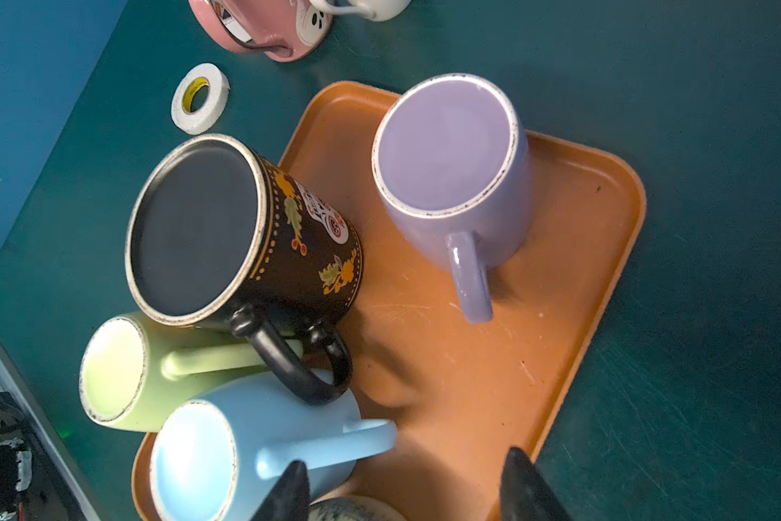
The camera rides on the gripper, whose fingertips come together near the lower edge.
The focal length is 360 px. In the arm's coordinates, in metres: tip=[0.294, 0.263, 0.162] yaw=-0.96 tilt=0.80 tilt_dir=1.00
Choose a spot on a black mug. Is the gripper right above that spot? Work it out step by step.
Black mug: at (243, 259)
Where the gripper would land: (470, 424)
Gap right in the picture ≈ -0.092 m
Gap up in the picture ≈ 0.079 m
Picture right, in the arm's axes = (cos(yaw), sin(yaw)) = (cos(-0.96), sin(-0.96)) = (0.574, -0.819)
Picture up, in the arm's axes = (-sin(yaw), cos(yaw)) = (0.819, 0.574)
Move = gap right * picture right + gap up * picture up = -0.092 * (0.574, -0.819) + 0.079 * (0.819, 0.574) = (0.012, 0.121) m
New position = tip + move = (0.294, 0.263) + (0.012, 0.121) = (0.306, 0.384) m
Distance to move = sqrt(0.012^2 + 0.121^2) = 0.122 m
Lined up (within 0.02 m)? 0.122 >= 0.02, so no
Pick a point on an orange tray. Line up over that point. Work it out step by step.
Orange tray: at (470, 385)
Where the gripper would land: (470, 424)
Gap right in the picture ≈ 0.001 m
Gap up in the picture ≈ 0.022 m
Picture right, in the arm's axes = (cos(yaw), sin(yaw)) = (cos(-0.96), sin(-0.96)) = (0.574, -0.819)
Picture up, in the arm's axes = (-sin(yaw), cos(yaw)) = (0.819, 0.574)
Move = gap right * picture right + gap up * picture up = 0.001 * (0.574, -0.819) + 0.022 * (0.819, 0.574) = (0.019, 0.012) m
New position = tip + move = (0.294, 0.263) + (0.019, 0.012) = (0.313, 0.275) m
Distance to move = sqrt(0.019^2 + 0.012^2) = 0.022 m
Lined up before the move (within 0.02 m)? 0.022 >= 0.02, so no
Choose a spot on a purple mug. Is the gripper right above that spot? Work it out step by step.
Purple mug: at (449, 143)
Where the gripper would land: (470, 424)
Gap right in the picture ≈ 0.010 m, ignoring height (the point only appears left of the landing spot because of the viewpoint)
Gap up in the picture ≈ 0.130 m
Picture right, in the arm's axes = (cos(yaw), sin(yaw)) = (cos(-0.96), sin(-0.96)) = (0.574, -0.819)
Picture up, in the arm's axes = (-sin(yaw), cos(yaw)) = (0.819, 0.574)
Move = gap right * picture right + gap up * picture up = 0.010 * (0.574, -0.819) + 0.130 * (0.819, 0.574) = (0.112, 0.066) m
New position = tip + move = (0.294, 0.263) + (0.112, 0.066) = (0.406, 0.329) m
Distance to move = sqrt(0.112^2 + 0.066^2) = 0.130 m
Lined up (within 0.02 m)? 0.130 >= 0.02, so no
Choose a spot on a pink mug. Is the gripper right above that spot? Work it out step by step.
Pink mug: at (257, 18)
Where the gripper would land: (470, 424)
Gap right in the picture ≈ -0.148 m
Gap up in the picture ≈ 0.291 m
Picture right, in the arm's axes = (cos(yaw), sin(yaw)) = (cos(-0.96), sin(-0.96)) = (0.574, -0.819)
Picture up, in the arm's axes = (-sin(yaw), cos(yaw)) = (0.819, 0.574)
Move = gap right * picture right + gap up * picture up = -0.148 * (0.574, -0.819) + 0.291 * (0.819, 0.574) = (0.153, 0.288) m
New position = tip + move = (0.294, 0.263) + (0.153, 0.288) = (0.447, 0.551) m
Distance to move = sqrt(0.153^2 + 0.288^2) = 0.326 m
Lined up (within 0.02 m)? 0.326 >= 0.02, so no
